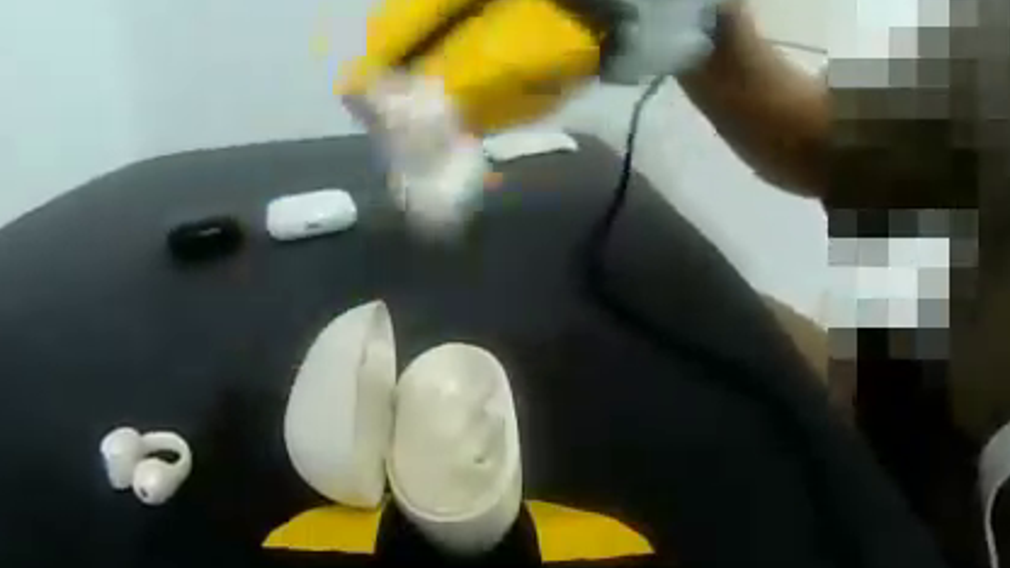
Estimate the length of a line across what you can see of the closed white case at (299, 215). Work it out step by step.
Physical size ≈ 6.0 cm
Opposite edges: (265, 222), (356, 206)
Size in pixels = sqrt((356 - 265)^2 + (222 - 206)^2) = 92 px
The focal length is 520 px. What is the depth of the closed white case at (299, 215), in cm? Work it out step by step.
Depth = focal length * physical size / size in pixels = 520 * 6.0 / 92 = 33.9 cm
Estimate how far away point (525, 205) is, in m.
0.357
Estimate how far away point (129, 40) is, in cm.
59.0
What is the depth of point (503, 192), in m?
0.389
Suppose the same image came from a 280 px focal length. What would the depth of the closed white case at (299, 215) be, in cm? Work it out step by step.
Depth = focal length * physical size / size in pixels = 280 * 6.0 / 92 = 18.3 cm
